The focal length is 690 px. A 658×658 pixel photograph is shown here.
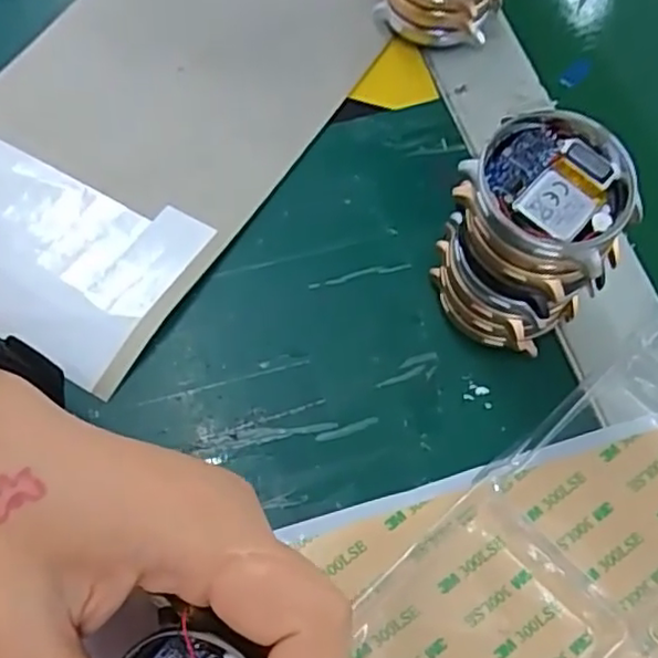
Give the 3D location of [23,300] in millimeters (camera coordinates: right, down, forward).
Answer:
(-111, -7, 258)

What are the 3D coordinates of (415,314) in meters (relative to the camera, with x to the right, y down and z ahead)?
(0.032, -0.002, 0.261)

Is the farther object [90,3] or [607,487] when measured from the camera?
[90,3]

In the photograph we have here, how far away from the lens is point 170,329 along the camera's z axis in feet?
0.84

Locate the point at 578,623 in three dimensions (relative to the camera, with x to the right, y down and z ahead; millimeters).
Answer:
(78, 93, 203)

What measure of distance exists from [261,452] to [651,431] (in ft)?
0.44

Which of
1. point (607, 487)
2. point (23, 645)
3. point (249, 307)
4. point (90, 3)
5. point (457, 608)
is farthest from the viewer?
point (90, 3)

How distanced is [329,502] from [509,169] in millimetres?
114

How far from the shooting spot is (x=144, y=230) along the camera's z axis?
28.0cm

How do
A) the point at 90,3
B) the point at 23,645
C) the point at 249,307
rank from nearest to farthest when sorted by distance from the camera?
the point at 23,645 → the point at 249,307 → the point at 90,3

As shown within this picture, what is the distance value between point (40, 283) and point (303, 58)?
155 millimetres

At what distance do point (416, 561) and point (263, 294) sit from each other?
11.3 cm

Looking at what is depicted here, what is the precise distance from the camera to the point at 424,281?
0.27 meters

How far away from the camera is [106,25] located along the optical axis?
333 millimetres

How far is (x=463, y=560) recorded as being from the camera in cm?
21.2

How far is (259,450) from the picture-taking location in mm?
233

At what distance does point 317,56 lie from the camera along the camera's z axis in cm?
33.4

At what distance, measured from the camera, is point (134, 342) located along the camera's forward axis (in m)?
0.25

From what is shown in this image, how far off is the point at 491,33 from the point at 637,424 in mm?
184

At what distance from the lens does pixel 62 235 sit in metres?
0.28

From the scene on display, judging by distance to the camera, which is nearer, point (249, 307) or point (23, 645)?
point (23, 645)

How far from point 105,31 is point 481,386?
226 millimetres
